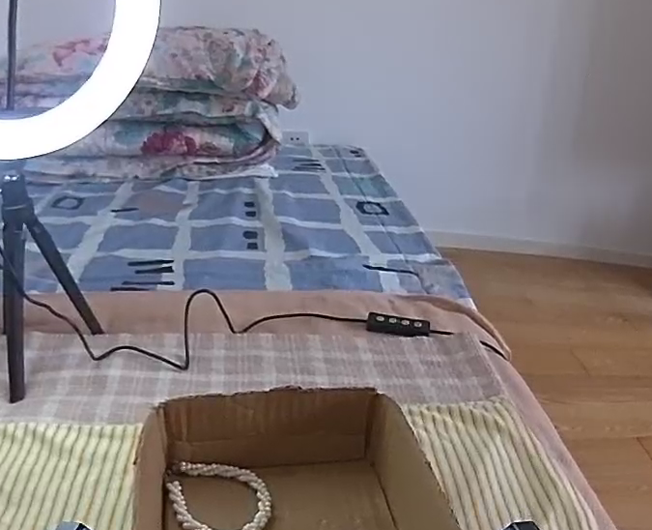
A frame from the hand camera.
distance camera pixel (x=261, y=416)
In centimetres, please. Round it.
Roughly 40 centimetres.
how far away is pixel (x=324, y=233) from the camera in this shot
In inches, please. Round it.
Roughly 38 inches.
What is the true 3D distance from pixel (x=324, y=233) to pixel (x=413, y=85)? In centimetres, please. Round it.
Roughly 89 centimetres.
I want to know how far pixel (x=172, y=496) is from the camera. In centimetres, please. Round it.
Roughly 36 centimetres.
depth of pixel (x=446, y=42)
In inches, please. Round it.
Roughly 64 inches.
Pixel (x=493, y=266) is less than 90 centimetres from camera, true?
No.
